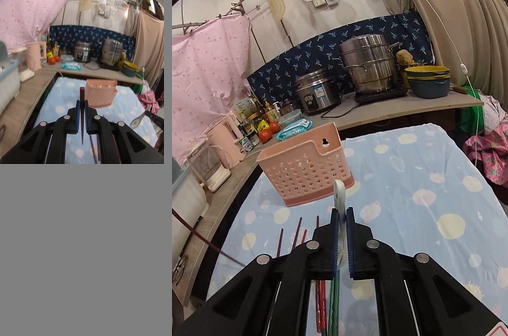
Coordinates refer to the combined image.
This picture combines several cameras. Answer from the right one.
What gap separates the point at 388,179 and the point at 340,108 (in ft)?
2.129

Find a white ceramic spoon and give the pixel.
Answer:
(339, 196)

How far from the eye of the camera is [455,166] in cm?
30.8

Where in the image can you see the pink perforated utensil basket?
[306,171]

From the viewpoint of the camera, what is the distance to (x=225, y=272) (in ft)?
0.854

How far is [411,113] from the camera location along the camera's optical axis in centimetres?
58.1

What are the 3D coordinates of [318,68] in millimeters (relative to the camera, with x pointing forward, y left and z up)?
(1001, 161, 732)

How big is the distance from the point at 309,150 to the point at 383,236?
21.1 centimetres

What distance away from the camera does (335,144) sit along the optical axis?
37.2 centimetres

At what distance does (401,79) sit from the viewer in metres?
0.818

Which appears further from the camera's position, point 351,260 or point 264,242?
point 264,242

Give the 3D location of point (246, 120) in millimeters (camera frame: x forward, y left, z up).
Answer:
(940, 649, 335)

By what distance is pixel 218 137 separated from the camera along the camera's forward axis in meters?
0.609

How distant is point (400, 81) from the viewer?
32.28 inches

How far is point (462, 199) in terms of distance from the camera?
239 mm

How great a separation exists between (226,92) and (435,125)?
130.5cm

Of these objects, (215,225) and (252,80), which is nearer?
(215,225)

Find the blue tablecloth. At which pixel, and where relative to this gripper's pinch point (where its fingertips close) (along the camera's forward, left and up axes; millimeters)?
[431, 214], offset (117, -161, -41)

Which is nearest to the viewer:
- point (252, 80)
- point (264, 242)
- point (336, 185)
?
point (336, 185)

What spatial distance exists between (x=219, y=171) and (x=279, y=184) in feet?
1.643
